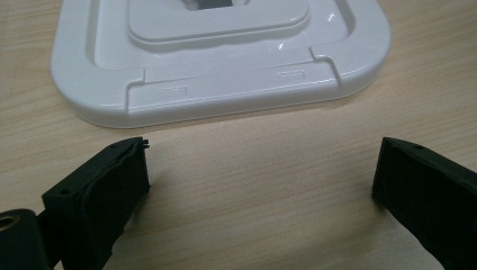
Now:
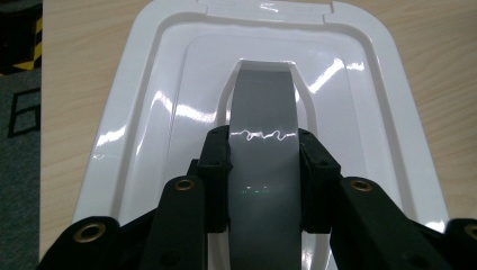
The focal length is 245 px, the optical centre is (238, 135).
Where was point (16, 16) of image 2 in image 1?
out of view
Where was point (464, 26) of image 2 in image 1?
out of view
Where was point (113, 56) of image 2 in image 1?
out of view
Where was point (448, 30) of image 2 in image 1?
out of view
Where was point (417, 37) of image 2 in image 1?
out of view
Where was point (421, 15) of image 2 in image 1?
out of view
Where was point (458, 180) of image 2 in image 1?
out of view
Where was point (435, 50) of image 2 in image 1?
out of view
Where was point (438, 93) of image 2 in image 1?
out of view
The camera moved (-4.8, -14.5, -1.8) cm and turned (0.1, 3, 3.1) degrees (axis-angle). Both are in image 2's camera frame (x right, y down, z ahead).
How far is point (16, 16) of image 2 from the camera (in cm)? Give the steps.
Same point in image 1: out of view, so can't triangulate
Depth by eye ≈ 117.5 cm
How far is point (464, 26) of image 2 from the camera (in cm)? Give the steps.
Same point in image 1: out of view, so can't triangulate
Depth by eye ≈ 26.2 cm
